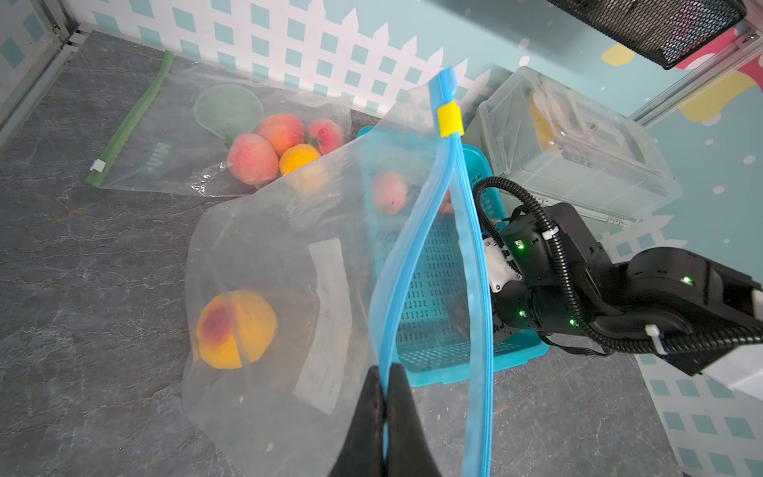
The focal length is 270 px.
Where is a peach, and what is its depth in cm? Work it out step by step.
Location: (282, 128)
Opposite edges: (269, 116), (295, 145)
Span in pixels = sqrt((295 - 269)^2 + (145 - 116)^2) = 39 px
True span: about 6.3 cm
Distance = focal length * true span / span in pixels = 270 * 6.3 / 39 = 43.6 cm
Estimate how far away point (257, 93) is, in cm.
49.7
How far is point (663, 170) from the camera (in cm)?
55.1
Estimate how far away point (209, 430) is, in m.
0.288
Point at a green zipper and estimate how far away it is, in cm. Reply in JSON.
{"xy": [139, 110], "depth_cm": 40.0}
